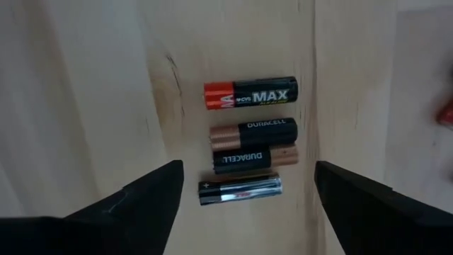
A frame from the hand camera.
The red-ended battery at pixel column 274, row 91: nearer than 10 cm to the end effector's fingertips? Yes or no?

yes

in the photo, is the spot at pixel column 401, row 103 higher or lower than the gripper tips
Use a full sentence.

The spot at pixel column 401, row 103 is higher in the photo.

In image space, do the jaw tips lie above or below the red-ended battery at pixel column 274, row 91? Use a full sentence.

The jaw tips appear below the red-ended battery at pixel column 274, row 91 in the picture.

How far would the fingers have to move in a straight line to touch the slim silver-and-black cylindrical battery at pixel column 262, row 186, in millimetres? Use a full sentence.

Measured at the fingertips, my distance to the slim silver-and-black cylindrical battery at pixel column 262, row 186 is 33 mm.

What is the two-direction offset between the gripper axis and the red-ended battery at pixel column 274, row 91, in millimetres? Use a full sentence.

The alignment correction needed for the red-ended battery at pixel column 274, row 91 in the end effector's frame is 13 mm right and 32 mm up.

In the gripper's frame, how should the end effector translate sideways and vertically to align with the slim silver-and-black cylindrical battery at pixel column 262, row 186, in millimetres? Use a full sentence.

To line the gripper up with the slim silver-and-black cylindrical battery at pixel column 262, row 186 in its own frame, it should move 9 mm right and 24 mm down.

